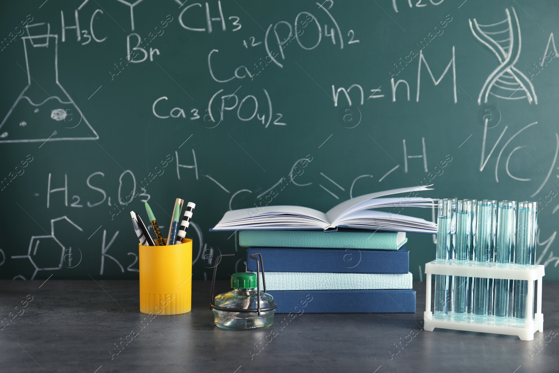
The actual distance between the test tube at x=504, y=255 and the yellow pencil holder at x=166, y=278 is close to 423 millimetres.
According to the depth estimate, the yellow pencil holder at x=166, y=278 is 914 millimetres from the camera.
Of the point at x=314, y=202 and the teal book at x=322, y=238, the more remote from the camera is the point at x=314, y=202.
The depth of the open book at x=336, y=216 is 910 millimetres.
